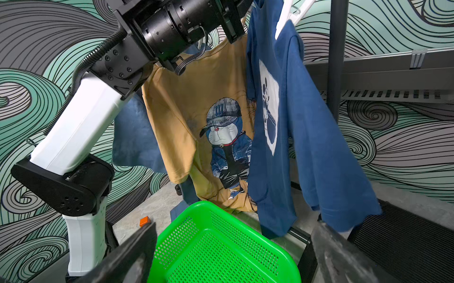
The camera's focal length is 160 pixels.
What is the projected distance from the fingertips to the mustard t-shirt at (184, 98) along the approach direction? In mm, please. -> Around 347 mm.
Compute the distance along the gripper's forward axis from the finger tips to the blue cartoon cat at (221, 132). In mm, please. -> Around 420 mm.
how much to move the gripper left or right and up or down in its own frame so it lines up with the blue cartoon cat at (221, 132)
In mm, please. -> Left: 36 mm, down: 127 mm.
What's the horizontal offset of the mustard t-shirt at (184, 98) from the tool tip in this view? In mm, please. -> Left: 124 mm.
